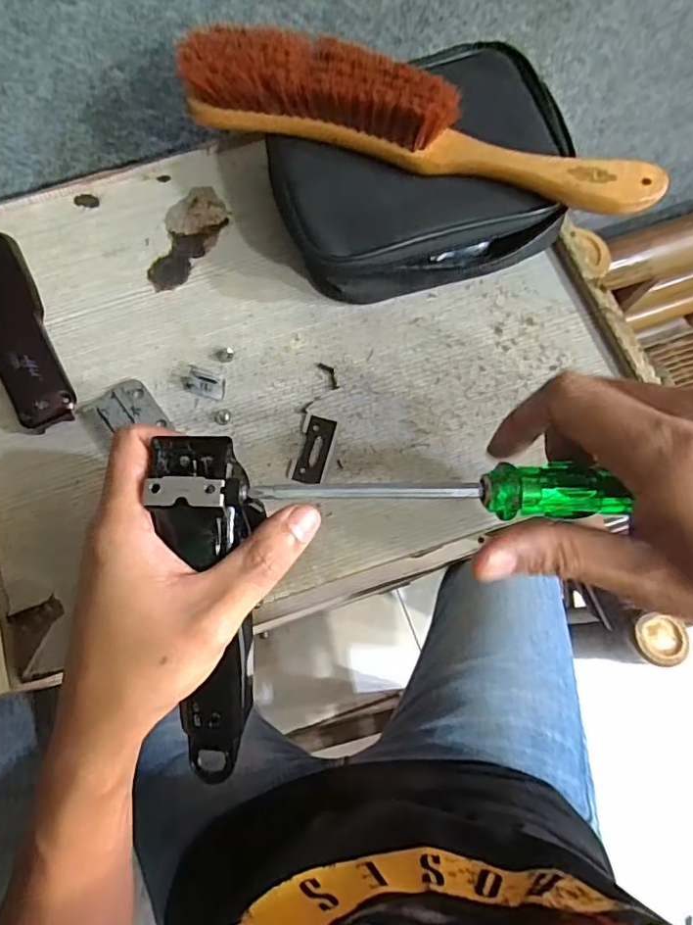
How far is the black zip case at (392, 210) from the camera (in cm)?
33.7
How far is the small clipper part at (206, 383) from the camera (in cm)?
33.2
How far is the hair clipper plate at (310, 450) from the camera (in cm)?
32.4
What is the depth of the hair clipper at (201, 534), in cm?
27.1
